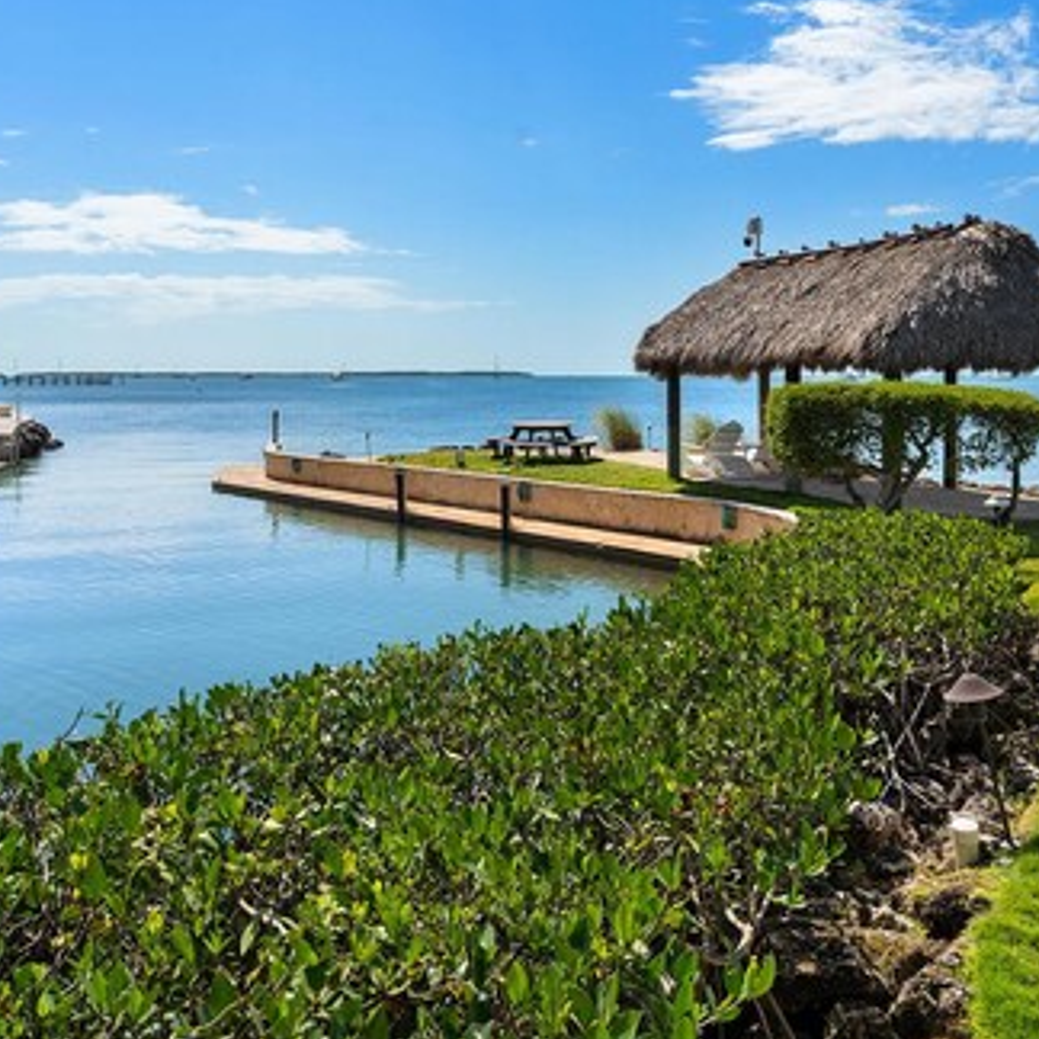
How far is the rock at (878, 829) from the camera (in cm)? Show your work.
Opposite edges: (846, 833), (909, 833)
True size: about 25.7 cm
Size in pixels = 909 - 846 = 63 px
Focal length: about 1140 px
Depth = focal length * true size / size in pixels = 1140 * 25.7 / 63 = 465.0 cm
